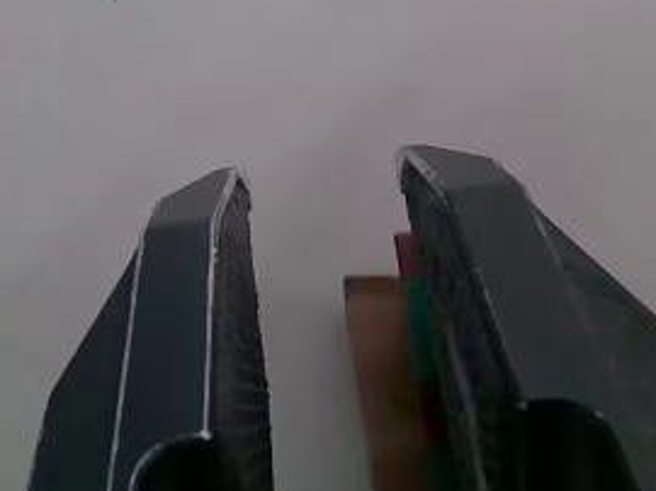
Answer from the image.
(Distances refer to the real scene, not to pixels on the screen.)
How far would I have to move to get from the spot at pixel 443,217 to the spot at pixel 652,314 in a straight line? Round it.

2 cm

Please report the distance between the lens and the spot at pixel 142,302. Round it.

8 cm

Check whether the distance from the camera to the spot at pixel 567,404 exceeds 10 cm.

no

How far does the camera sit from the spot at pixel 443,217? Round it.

8 cm

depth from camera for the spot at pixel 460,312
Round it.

8 cm

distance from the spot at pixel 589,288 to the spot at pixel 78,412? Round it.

4 cm

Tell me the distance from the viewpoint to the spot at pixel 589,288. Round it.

8 cm

